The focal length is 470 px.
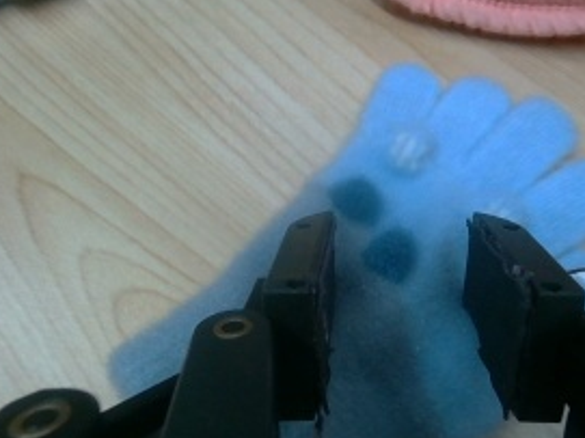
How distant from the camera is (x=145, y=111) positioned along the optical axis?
14.5cm

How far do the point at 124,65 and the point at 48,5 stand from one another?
1.56 inches

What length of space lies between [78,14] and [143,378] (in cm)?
12.4

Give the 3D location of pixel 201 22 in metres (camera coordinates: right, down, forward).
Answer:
(-0.029, -0.065, 0.162)

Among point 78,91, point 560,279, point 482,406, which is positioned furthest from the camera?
point 78,91

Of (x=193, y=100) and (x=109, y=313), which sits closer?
(x=109, y=313)

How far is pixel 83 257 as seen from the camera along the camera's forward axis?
12.4 cm

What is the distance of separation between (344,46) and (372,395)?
0.108 metres

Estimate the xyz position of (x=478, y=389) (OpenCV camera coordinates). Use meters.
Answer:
(0.042, 0.039, 0.100)

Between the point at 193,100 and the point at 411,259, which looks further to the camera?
the point at 193,100

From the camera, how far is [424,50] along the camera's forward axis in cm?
15.0

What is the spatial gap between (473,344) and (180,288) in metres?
0.072

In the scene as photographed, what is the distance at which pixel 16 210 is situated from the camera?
5.18 inches

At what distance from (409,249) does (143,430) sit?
0.075 metres

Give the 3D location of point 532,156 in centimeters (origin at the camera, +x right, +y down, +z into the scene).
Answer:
(6.6, -1.7, 12.2)

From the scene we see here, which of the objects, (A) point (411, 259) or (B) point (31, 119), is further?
(B) point (31, 119)

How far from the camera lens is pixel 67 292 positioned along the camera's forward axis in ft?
0.393

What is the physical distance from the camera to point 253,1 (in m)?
0.165

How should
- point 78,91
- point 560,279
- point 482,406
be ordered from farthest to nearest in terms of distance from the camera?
point 78,91 → point 482,406 → point 560,279

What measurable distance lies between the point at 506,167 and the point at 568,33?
0.185 feet

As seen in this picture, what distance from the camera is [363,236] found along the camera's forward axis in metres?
0.120

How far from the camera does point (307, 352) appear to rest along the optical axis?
7.3 cm

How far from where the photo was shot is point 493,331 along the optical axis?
0.077m
